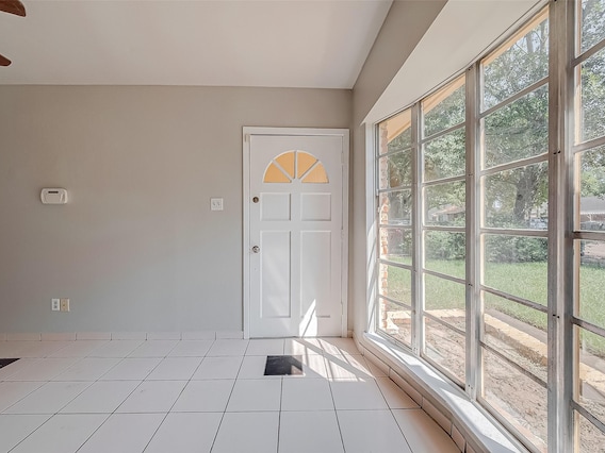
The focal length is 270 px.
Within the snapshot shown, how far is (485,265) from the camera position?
1447 mm

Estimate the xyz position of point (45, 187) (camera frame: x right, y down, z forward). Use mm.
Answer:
(-2519, -380, 2605)

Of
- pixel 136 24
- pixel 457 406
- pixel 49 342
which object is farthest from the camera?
pixel 49 342

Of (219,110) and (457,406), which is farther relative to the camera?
(219,110)

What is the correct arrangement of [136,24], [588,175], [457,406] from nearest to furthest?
1. [588,175]
2. [457,406]
3. [136,24]

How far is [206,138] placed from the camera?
267cm

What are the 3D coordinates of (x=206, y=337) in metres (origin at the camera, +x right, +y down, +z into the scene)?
(-0.96, 1.10, 2.67)

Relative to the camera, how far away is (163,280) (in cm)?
266

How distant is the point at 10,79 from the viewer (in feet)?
8.19

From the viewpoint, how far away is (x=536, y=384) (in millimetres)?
1194

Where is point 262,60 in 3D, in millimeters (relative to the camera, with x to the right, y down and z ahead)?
(-334, -1380, 2246)

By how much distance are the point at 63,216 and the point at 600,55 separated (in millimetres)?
3794

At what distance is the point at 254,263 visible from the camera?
8.86ft

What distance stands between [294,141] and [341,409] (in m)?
2.25

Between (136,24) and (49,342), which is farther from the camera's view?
(49,342)

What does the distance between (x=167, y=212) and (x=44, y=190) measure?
1.17 meters

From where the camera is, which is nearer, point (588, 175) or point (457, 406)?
point (588, 175)

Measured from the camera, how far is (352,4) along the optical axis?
5.53 feet

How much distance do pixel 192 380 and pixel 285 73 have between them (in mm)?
2644

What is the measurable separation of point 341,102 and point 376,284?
181 centimetres

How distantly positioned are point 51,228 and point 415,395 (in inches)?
137

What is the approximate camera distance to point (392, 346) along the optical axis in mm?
2181

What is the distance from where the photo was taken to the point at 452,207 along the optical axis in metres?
1.67
